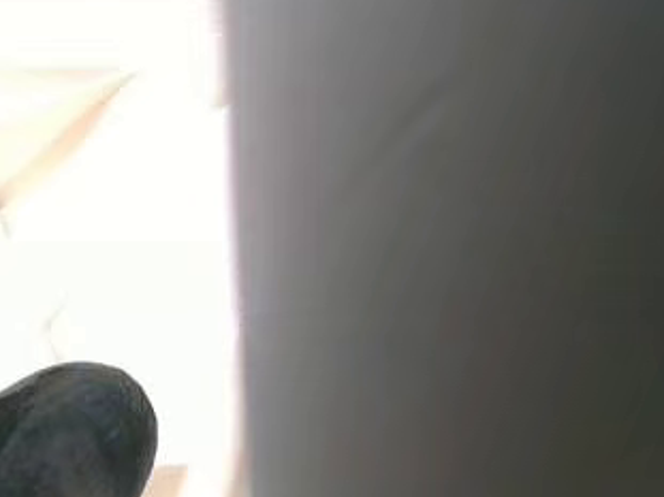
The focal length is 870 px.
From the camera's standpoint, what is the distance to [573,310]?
0.067m

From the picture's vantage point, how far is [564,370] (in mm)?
68

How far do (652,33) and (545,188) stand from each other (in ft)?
0.044

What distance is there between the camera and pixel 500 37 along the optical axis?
7.0 centimetres

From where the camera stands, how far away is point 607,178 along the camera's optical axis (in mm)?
65

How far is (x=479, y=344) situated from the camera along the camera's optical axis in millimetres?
72

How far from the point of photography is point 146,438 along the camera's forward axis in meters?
0.091

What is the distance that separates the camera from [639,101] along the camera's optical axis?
0.063m

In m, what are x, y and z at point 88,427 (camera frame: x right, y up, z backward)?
(-0.022, -0.016, -0.078)

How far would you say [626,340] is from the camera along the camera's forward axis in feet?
0.216

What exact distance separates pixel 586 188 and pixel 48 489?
4.9 cm

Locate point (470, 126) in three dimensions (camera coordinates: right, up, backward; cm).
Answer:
(1.1, 1.0, -7.2)

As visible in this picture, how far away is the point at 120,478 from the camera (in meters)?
0.083

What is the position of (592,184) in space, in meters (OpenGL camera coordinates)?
(0.020, 0.005, -0.065)

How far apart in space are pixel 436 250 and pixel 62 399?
0.037 meters
